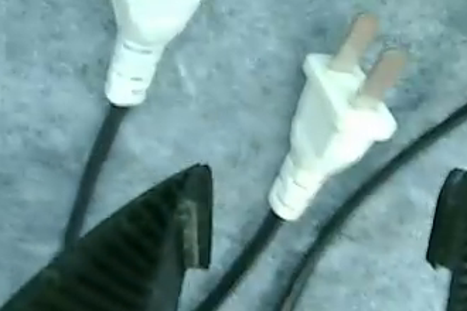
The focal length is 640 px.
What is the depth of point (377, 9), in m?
0.147
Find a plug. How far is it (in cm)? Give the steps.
Location: (341, 116)
Opposite edges: (297, 109), (392, 134)
Size in the image = sqrt((392 - 297)^2 + (134 - 109)^2) = 98 px
Real size ≈ 2.3 cm
Distance from the camera = focal length * real size / size in the image = 640 * 2.3 / 98 = 15.0 cm
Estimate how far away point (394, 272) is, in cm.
16.9
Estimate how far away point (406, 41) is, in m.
0.149
